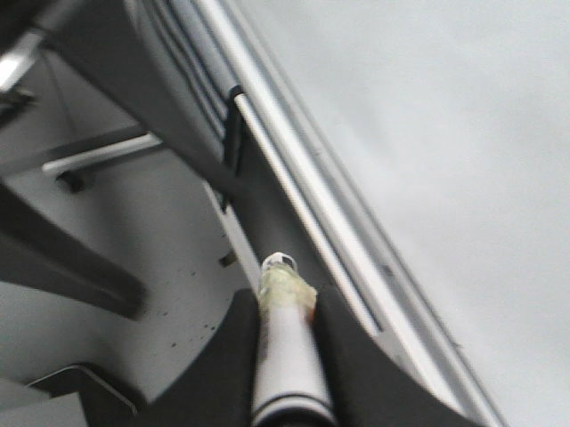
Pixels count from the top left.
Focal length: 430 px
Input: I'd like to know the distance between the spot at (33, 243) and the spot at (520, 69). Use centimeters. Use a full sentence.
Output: Going straight from the spot at (33, 243) to the spot at (520, 69) covers 18.4 centimeters.
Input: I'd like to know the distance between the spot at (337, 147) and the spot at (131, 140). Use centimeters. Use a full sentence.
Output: Going straight from the spot at (337, 147) to the spot at (131, 140) covers 106.3 centimeters.
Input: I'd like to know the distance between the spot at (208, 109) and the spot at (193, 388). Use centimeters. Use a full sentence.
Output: Going straight from the spot at (208, 109) to the spot at (193, 388) covers 54.6 centimeters.
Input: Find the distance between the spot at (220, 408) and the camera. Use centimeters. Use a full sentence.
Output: The spot at (220, 408) appears at a camera distance of 6.4 centimeters.
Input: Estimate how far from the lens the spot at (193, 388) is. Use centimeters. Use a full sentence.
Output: The spot at (193, 388) sits 7.0 centimeters from the camera.
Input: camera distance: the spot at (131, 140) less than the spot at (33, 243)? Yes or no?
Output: no
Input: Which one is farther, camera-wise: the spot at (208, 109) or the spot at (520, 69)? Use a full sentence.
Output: Of the two, the spot at (208, 109) and the spot at (520, 69), the farther is the spot at (208, 109).
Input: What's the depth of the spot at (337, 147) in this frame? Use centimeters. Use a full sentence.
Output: The picture puts the spot at (337, 147) at a depth of 31.9 centimeters.
